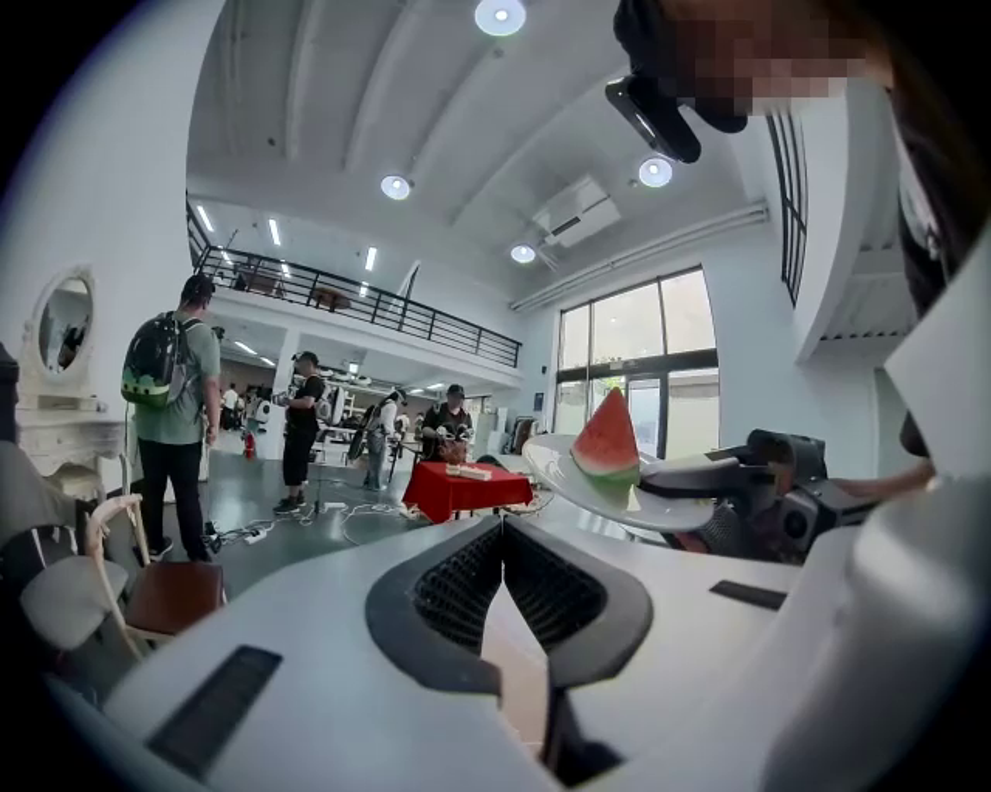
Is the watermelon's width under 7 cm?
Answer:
Yes.
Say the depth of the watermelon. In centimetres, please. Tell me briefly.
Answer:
From the lens, the watermelon is about 16.5 cm away.
